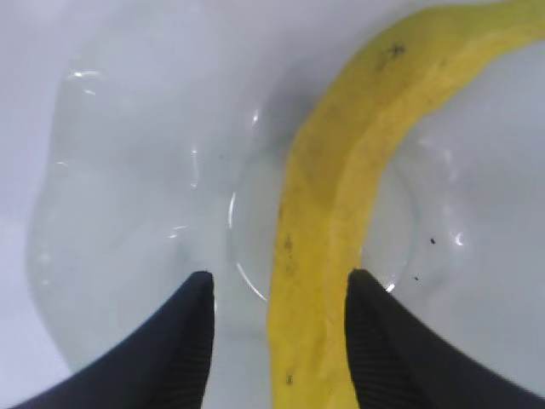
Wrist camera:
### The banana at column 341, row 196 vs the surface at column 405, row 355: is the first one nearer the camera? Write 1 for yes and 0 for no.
0

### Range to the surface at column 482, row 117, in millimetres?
178 mm

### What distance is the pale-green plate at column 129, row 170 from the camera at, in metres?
0.17 m

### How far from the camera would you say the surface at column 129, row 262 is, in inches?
7 in

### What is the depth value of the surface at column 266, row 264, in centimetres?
20 cm

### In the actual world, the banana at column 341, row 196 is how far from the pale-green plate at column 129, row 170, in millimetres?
83 mm

